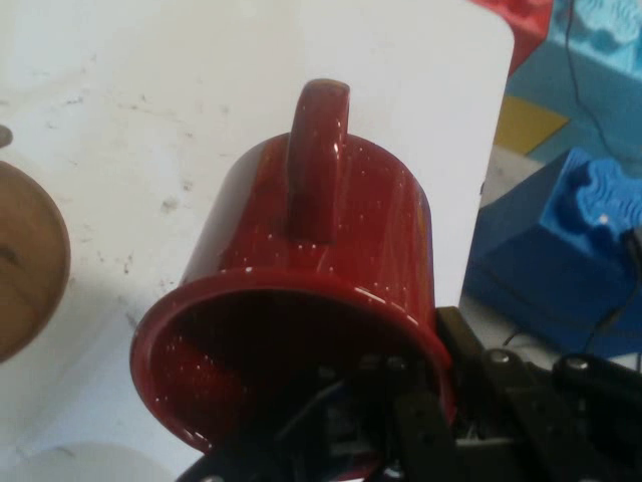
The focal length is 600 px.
Between point <33, 337> and point <363, 60>, which is at greater depth? Tell me briefly.
=> Probably point <363, 60>.
what is distance of point <366, 55> to the camera
Tell me briefly.
=> 547 mm.
ok so point <565, 85> and point <280, 19>, which one is further away from the camera in this shot
Tell me briefly.
=> Point <565, 85> lies farther out.
Which of point <492, 325> or point <231, 312> is the shorter distance from the camera? Tell me briefly.
=> Point <231, 312> is nearer.
If you stretched a string from point <565, 85> straight to point <363, 60>, how long would it be? Tell me briefly.
=> Approximately 626 mm.
